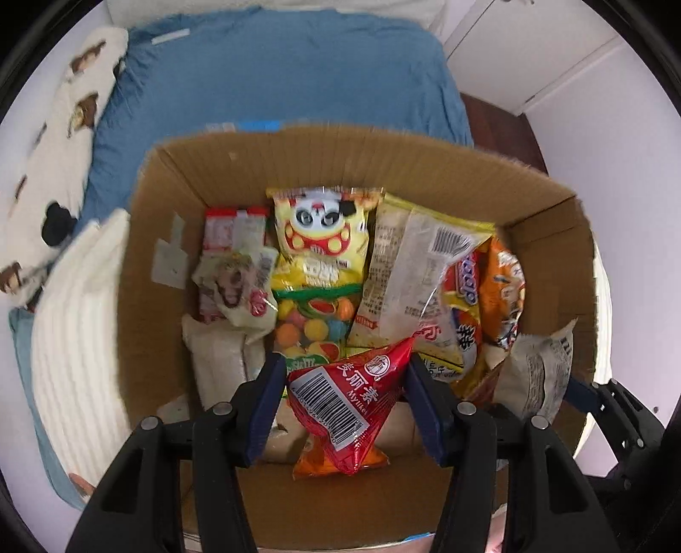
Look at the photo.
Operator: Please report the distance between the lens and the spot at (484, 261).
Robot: 20.2 cm
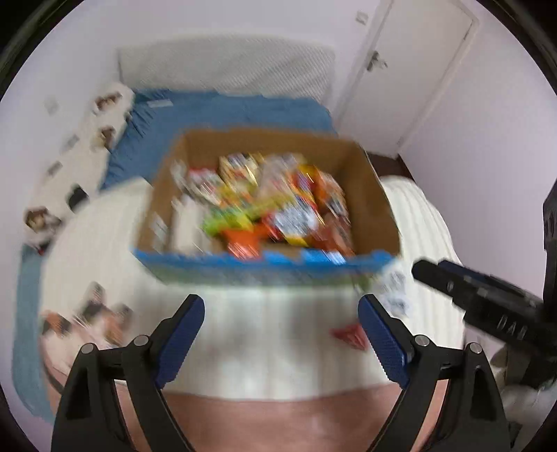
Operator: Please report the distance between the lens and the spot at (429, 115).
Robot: 141.0 cm
